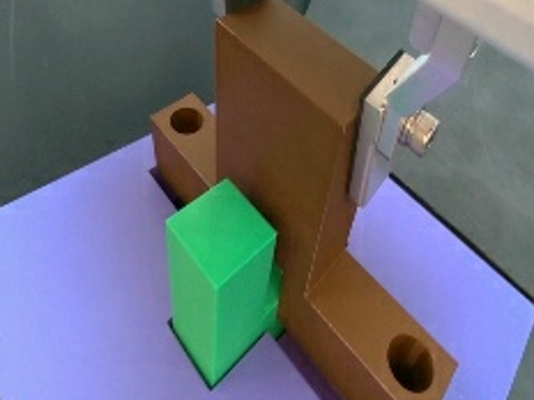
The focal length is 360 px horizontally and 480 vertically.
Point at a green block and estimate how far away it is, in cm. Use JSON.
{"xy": [219, 247], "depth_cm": 13.0}
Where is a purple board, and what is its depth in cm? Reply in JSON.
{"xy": [97, 389], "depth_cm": 14.6}
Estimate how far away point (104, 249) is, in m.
0.184
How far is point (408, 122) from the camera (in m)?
0.105
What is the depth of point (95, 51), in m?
0.270
